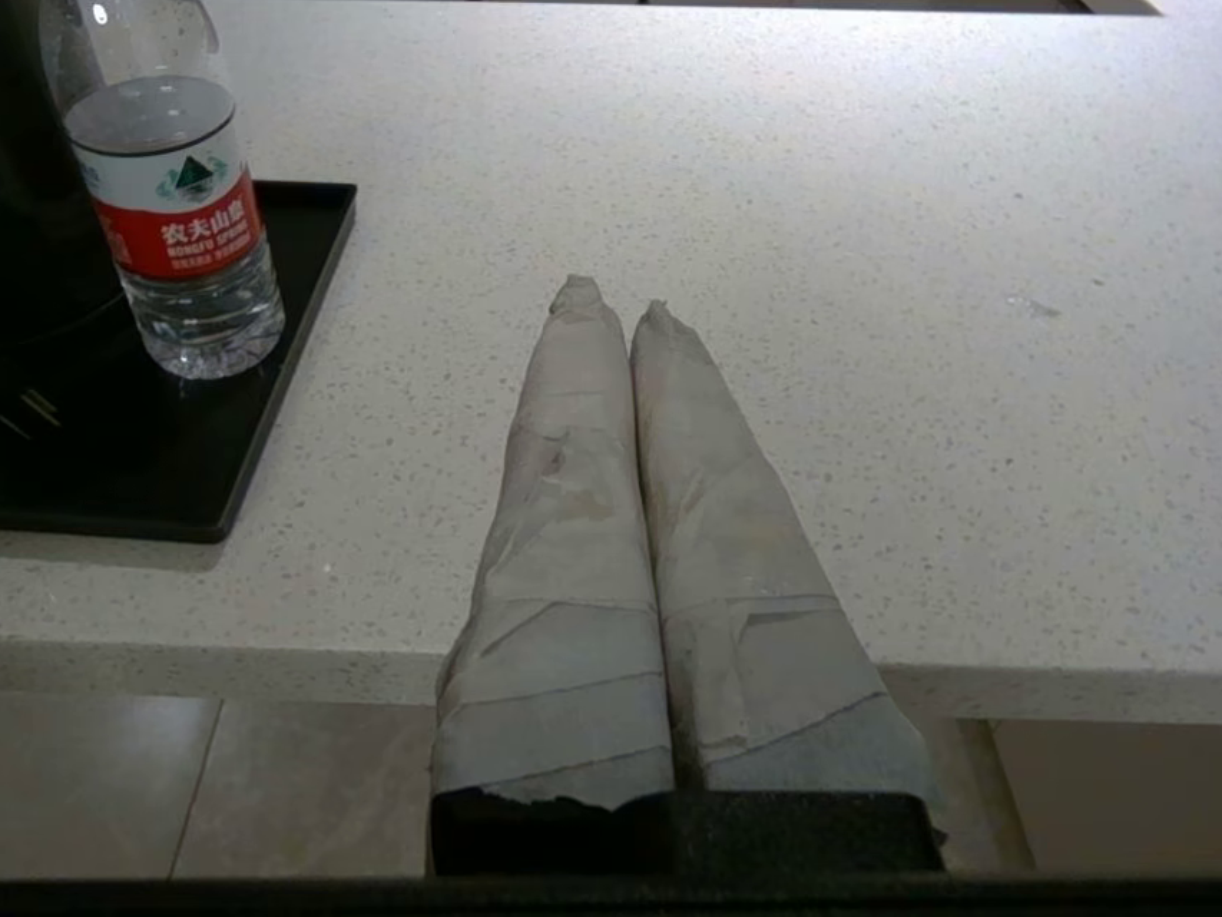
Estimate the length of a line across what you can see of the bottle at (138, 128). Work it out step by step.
Physical size ≈ 6.2 cm
Opposite edges: (73, 145), (234, 103)
Apparent size = √((234 - 73)² + (145 - 103)²) = 166 px
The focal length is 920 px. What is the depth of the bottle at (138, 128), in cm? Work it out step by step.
Depth = focal length · physical size / apparent size = 920 · 6.2 / 166 = 34.4 cm
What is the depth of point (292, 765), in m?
1.114
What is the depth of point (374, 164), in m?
0.564
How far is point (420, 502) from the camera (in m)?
0.380
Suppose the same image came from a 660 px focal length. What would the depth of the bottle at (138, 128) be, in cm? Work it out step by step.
Depth = focal length · physical size / apparent size = 660 · 6.2 / 166 = 24.7 cm
